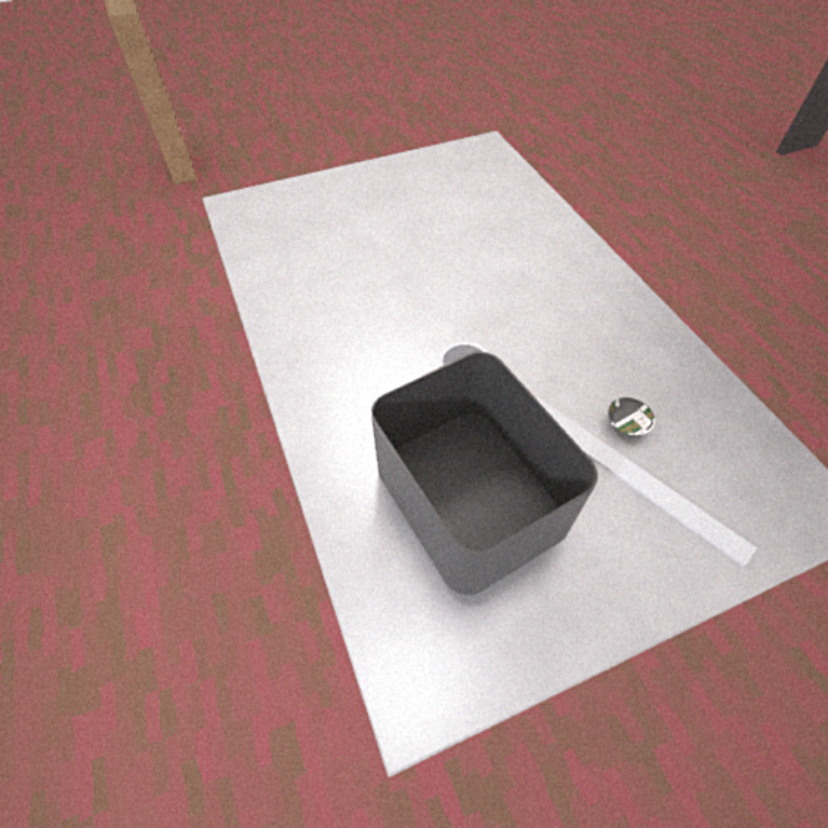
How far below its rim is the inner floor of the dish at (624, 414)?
11 millimetres

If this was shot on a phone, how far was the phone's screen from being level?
35 deg

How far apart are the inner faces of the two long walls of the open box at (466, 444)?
149 millimetres

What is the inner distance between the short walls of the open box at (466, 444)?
188 millimetres

